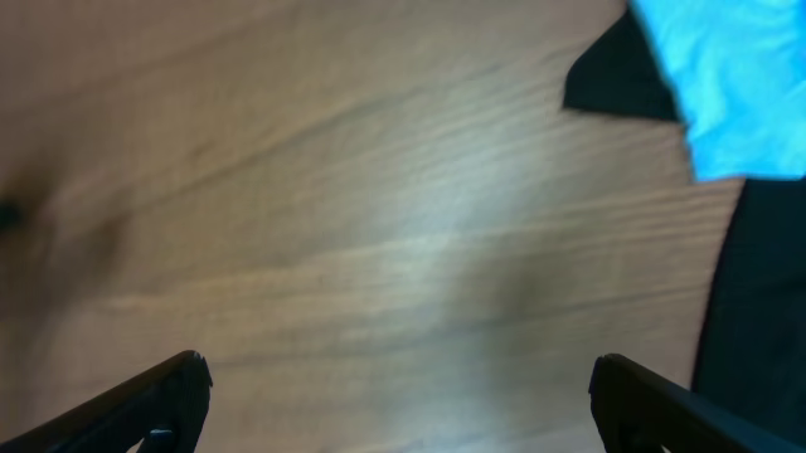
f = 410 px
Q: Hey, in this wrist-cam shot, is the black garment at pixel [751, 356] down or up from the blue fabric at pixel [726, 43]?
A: Down.
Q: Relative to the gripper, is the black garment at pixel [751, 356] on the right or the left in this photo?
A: Right.
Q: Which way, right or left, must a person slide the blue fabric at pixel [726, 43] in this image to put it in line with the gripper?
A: Left.
